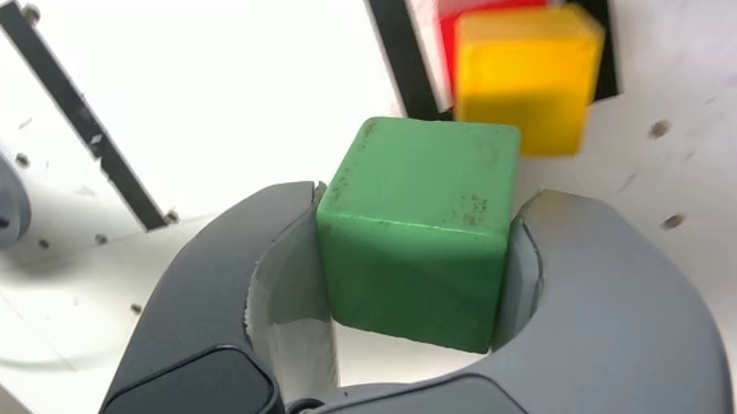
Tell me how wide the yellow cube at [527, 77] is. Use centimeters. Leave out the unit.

4.2

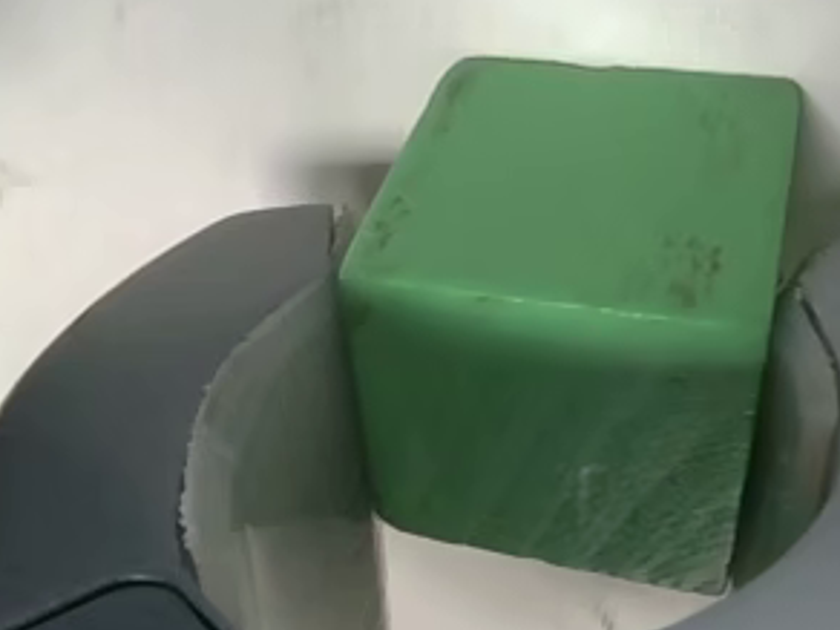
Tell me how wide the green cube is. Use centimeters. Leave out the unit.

3.9

